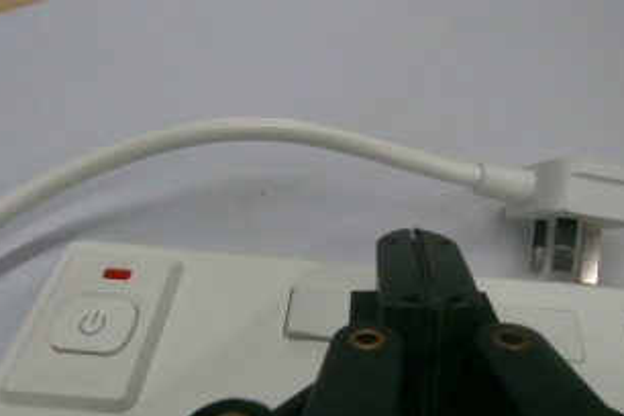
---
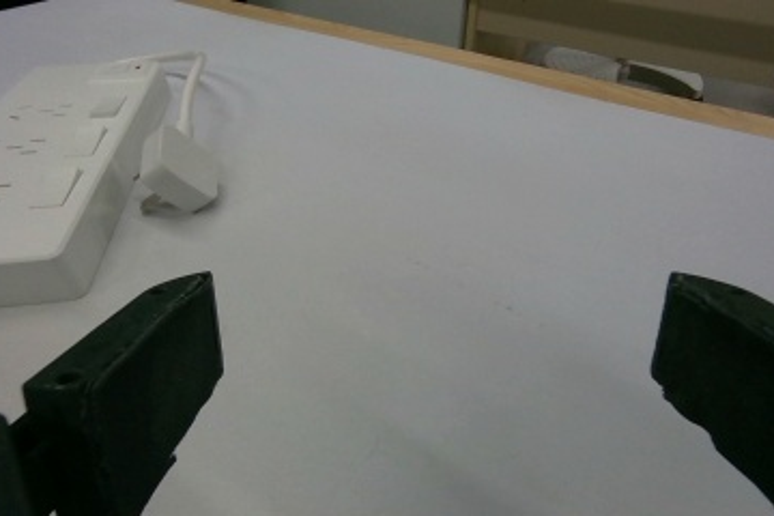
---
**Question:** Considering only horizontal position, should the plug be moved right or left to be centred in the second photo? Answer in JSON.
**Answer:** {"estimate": "right"}

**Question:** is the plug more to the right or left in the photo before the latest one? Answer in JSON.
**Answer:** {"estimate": "right"}

